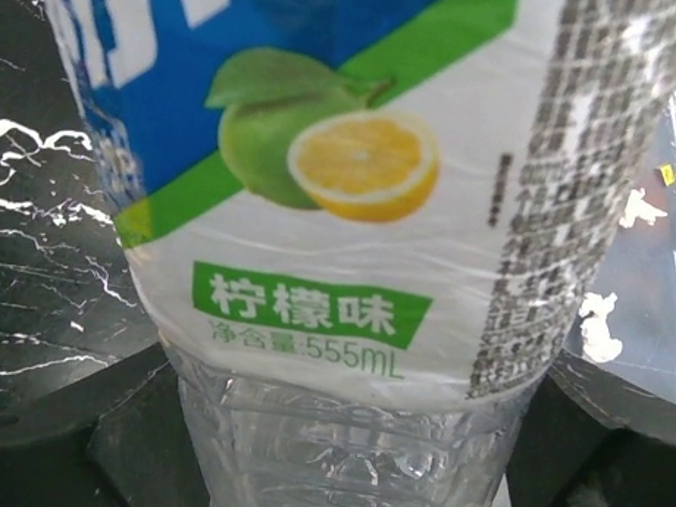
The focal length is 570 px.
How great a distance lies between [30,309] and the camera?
345 millimetres

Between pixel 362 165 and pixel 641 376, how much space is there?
605 millimetres

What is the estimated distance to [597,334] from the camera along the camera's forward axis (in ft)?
1.76

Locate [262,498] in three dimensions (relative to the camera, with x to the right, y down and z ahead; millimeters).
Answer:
(-15, 48, 112)

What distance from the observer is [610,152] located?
0.06 meters

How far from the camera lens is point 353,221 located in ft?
0.21

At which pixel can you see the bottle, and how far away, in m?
[335, 184], 0.060 m

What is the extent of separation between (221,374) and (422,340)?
0.108ft

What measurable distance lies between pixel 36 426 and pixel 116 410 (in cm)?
1.2

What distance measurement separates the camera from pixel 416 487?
0.338 feet

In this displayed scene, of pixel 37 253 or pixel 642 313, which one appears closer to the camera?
pixel 37 253

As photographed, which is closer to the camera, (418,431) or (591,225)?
(591,225)

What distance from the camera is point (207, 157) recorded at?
6.1 cm

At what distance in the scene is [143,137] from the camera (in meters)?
0.06

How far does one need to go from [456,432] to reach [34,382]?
1.021ft

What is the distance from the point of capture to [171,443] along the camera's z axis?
108mm

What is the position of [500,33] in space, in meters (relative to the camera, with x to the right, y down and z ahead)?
(0.014, -0.019, 0.049)

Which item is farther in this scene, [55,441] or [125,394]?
[125,394]
